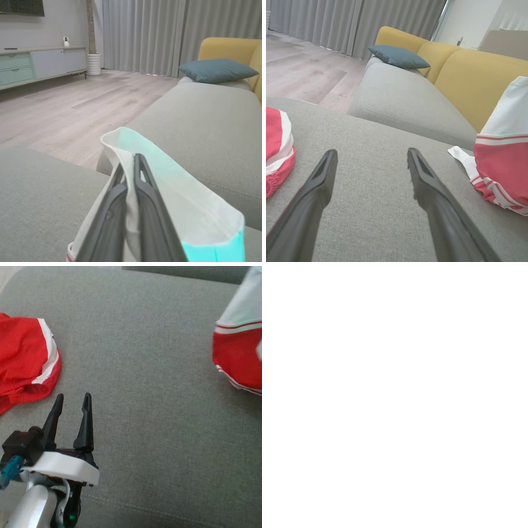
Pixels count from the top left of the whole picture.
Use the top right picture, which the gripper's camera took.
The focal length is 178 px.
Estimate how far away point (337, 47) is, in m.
3.44
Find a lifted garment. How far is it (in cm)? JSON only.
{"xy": [524, 163], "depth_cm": 27.1}
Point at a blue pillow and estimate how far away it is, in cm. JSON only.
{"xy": [398, 56], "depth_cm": 161.9}
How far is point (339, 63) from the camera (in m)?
2.62
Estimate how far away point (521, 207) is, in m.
0.28
